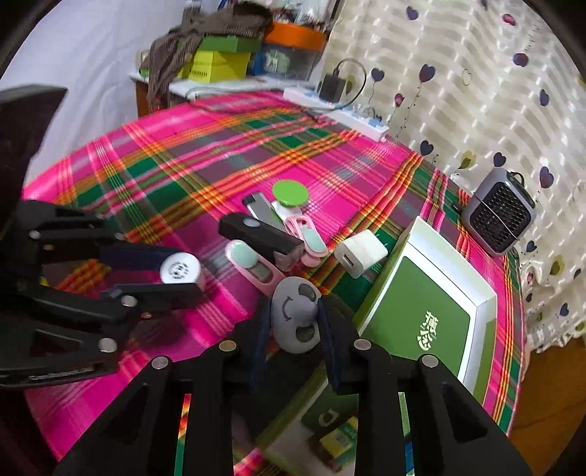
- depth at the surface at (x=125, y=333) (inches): 3
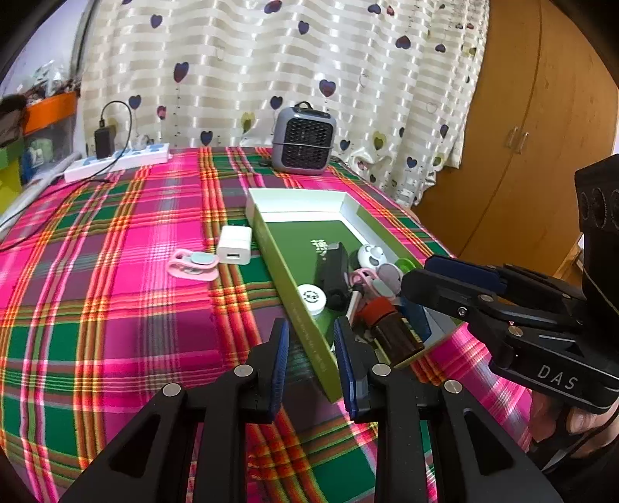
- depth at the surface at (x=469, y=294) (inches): 4
